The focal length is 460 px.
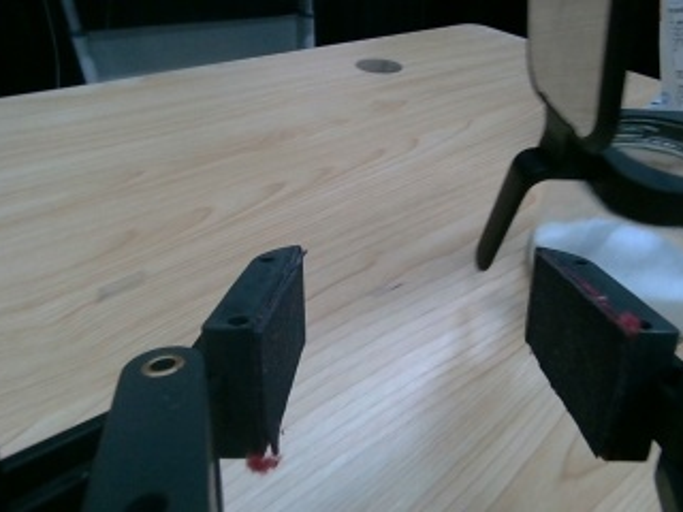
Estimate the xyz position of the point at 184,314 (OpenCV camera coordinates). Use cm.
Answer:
(-7.0, 2.6, 21.1)

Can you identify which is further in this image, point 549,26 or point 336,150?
point 336,150

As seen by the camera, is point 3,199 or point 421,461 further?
point 3,199

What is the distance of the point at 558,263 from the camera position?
8.8cm

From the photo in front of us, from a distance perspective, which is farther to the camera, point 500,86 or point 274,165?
point 500,86

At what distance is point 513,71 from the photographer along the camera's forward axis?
492 mm

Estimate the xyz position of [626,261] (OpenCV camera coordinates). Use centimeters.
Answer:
(12.0, 0.2, 18.7)

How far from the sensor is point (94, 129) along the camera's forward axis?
35.0cm

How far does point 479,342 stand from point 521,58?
0.454 m

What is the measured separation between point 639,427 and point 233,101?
38.9cm

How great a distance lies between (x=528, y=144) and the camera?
35.5 centimetres

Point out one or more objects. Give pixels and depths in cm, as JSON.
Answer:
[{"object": "jar", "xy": [658, 225], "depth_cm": 15.7}]

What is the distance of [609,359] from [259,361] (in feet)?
0.179

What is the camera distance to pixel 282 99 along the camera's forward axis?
0.406 m

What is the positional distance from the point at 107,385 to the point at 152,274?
0.208ft

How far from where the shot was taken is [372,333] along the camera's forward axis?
0.668ft

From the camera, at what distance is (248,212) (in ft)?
0.895

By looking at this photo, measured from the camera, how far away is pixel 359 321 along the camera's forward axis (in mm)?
209
